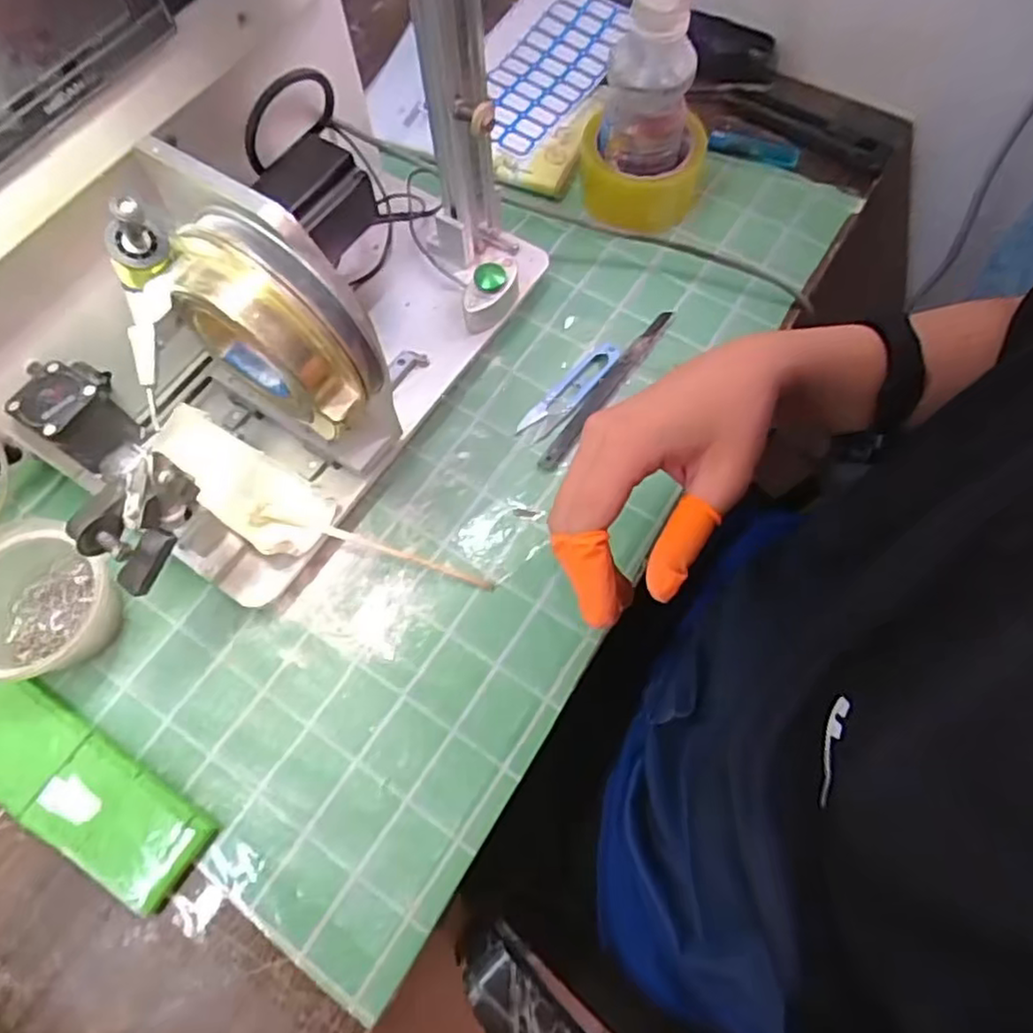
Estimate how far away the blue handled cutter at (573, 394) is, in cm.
50.6
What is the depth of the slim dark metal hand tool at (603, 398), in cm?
50.5
